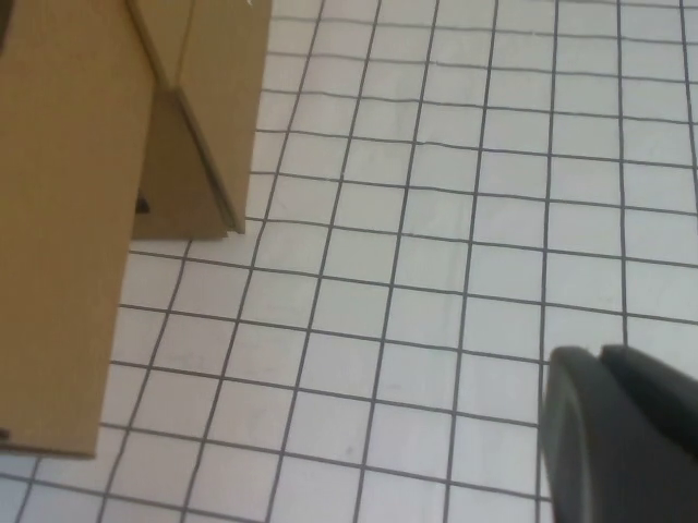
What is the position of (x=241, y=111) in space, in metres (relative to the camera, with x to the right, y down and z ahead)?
(-0.068, -0.109, 0.454)

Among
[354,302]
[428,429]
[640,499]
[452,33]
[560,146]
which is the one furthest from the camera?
[452,33]

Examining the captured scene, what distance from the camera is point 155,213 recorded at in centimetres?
42.7

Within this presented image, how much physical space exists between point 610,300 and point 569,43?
217mm

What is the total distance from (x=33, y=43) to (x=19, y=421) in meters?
0.127

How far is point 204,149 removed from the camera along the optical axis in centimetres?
37.9

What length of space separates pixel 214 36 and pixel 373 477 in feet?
0.888

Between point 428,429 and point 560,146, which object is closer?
point 428,429

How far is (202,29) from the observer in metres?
0.368

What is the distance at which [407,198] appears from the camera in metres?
0.456

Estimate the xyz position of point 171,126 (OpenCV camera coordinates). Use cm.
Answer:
(-9.1, -7.7, 35.6)

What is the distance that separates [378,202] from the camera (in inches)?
17.97

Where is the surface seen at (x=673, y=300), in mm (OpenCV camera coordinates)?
(201, 19, 402)

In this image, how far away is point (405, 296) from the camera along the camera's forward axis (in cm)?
42.1

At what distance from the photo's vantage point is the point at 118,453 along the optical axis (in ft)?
1.281

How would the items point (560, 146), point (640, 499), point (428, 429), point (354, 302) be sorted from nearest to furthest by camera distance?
1. point (640, 499)
2. point (428, 429)
3. point (354, 302)
4. point (560, 146)

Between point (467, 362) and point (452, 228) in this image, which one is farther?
point (452, 228)

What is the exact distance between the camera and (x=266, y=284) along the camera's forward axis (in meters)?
0.434

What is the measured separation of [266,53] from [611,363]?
476 mm

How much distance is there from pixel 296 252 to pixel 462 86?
7.22 inches

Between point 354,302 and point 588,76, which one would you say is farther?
point 588,76

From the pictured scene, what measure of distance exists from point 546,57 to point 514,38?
3.0 centimetres

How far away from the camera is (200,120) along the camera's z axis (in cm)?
36.4
